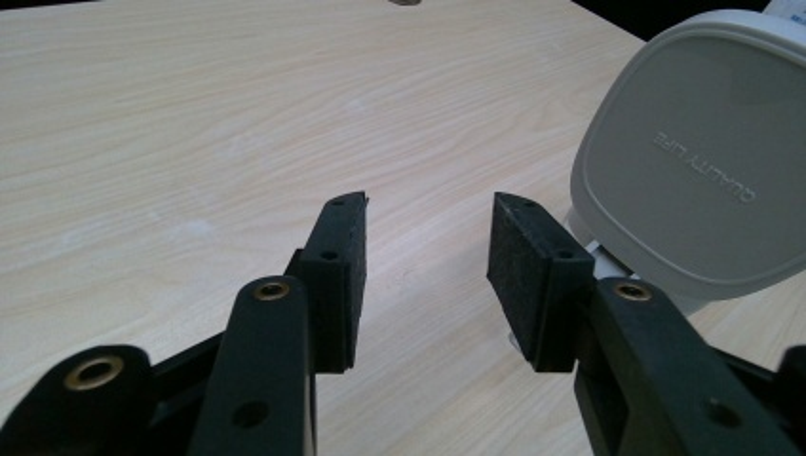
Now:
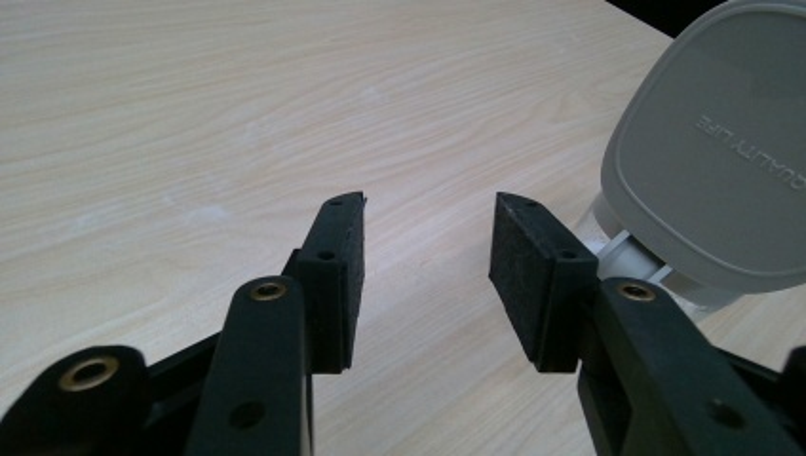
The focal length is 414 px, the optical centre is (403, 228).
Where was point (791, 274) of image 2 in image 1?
[747, 282]
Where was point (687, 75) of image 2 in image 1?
[643, 93]
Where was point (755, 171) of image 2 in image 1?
[709, 185]
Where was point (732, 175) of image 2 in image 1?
[689, 188]
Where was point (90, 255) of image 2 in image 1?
[75, 272]
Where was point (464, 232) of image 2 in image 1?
[447, 242]
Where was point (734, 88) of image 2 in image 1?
[686, 106]
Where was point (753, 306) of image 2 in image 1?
[731, 309]
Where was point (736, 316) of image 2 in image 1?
[714, 319]
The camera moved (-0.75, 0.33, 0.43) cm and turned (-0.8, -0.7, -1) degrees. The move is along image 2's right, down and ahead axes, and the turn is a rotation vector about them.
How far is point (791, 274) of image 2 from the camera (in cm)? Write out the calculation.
Match in image 1: (747, 282)
Lens distortion: small
Corrected for the turn = (747, 282) rotated by (0.8, 0.7, 1) degrees = (754, 283)
Shift in x = 754 − 791 = -37 px
Pixels from centre = 754 − 403 = 351 px
Depth = (focal length × move right − pixels from centre × move ahead) / shift = (414 × (-0.75) − 351 × 0.43) / (-37) = (-310.5 − 150.93) / (-37) = -461.43 / (-37) = 12.5 cm
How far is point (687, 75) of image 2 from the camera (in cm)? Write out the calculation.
Match in image 1: (643, 93)
Lens distortion: small
Corrected for the turn = (643, 93) rotated by (0.8, 0.7, 1) degrees = (653, 90)
Shift in x = 653 − 687 = -34 px
Pixels from centre = 653 − 403 = 250 px
Depth = (focal length × move right − pixels from centre × move ahead) / shift = (414 × (-0.75) − 250 × 0.43) / (-34) = (-310.5 − 107.5) / (-34) = -418 / (-34) = 12.3 cm
